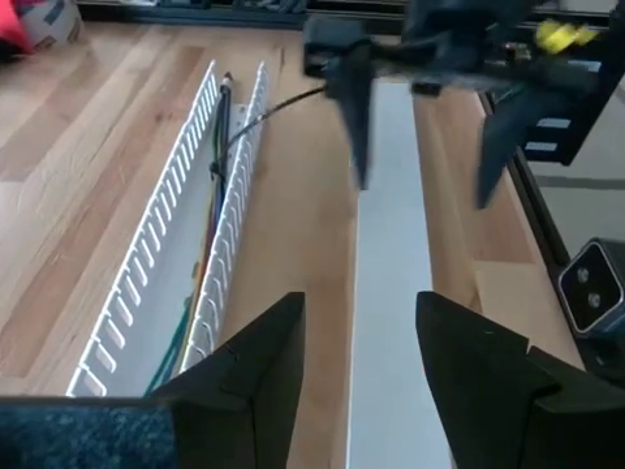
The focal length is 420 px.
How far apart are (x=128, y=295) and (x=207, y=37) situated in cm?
41.0

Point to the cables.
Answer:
[211,222]

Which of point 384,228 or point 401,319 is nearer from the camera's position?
point 401,319

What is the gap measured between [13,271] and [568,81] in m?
0.378

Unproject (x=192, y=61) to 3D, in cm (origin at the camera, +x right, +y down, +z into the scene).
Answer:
(-14.1, -20.2, 49.7)

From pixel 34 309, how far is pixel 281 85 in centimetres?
32.1

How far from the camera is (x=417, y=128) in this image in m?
0.410

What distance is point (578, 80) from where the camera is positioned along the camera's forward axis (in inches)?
10.08

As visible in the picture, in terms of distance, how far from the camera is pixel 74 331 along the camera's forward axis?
0.255 metres

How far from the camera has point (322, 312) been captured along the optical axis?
26.7 centimetres

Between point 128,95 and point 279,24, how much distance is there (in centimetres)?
23.6

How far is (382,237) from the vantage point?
31.1 centimetres

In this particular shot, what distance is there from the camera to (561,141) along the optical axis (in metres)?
0.631

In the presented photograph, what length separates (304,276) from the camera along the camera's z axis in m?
0.285

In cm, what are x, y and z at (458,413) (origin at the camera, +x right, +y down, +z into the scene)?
(2.8, 3.5, 8.0)

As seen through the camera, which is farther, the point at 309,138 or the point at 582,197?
the point at 582,197

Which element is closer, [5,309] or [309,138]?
[5,309]

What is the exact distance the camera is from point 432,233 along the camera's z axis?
31.4cm
